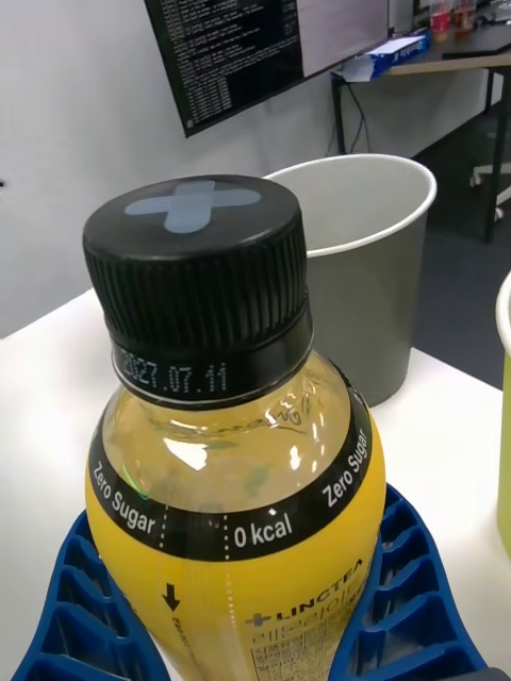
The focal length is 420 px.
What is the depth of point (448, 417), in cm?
44.9
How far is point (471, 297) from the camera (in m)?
1.630
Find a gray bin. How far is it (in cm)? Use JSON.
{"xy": [373, 334], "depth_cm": 40.1}
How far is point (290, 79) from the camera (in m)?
1.526
